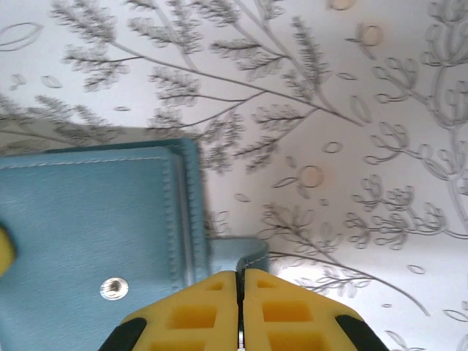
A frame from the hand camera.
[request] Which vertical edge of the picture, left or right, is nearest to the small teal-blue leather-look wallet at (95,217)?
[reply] left
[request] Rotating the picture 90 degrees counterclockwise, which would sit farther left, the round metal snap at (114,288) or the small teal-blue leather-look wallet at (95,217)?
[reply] the small teal-blue leather-look wallet
